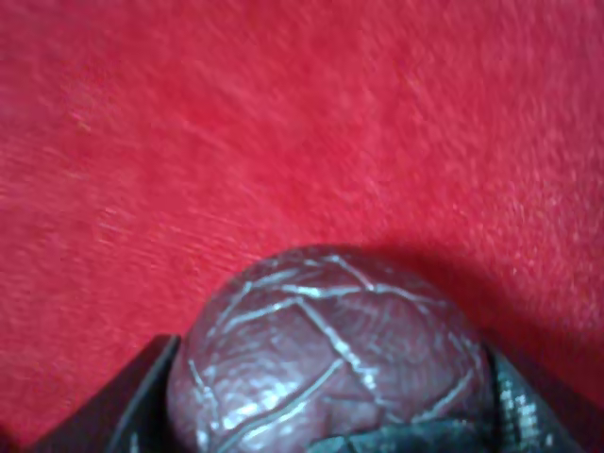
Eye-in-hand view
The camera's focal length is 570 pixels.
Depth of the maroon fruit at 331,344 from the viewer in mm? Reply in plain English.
83 mm.
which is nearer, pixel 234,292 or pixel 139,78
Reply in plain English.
Should be pixel 234,292.
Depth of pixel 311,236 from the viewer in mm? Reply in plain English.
Close to 146 mm.
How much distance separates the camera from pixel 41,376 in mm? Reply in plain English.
About 169 mm from the camera.
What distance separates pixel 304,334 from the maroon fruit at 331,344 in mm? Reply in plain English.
Just about 4 mm.
